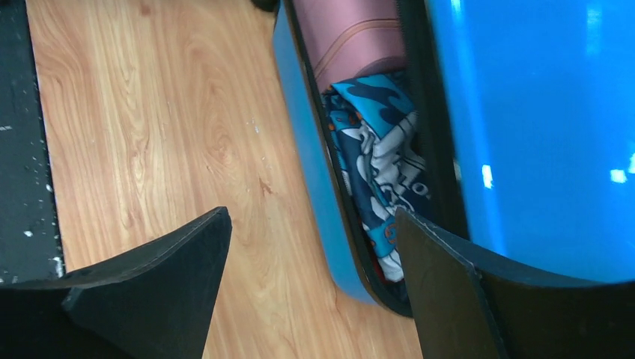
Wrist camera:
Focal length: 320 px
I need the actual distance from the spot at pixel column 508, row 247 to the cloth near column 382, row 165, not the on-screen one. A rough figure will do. 0.13 m
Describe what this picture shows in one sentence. Two dark gripper fingers hover above a wood-look surface beside an open blue case with black edges, which holds a folded patterned cloth and a pinkish item.
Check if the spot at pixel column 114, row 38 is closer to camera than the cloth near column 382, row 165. nope
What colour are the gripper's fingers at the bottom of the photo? Black or very dark grey
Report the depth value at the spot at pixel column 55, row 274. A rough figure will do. 0.29 m
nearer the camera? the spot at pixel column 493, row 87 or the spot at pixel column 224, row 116 the spot at pixel column 493, row 87
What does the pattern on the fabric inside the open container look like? It has a busy printed design of white, light and dark shapes on blue.
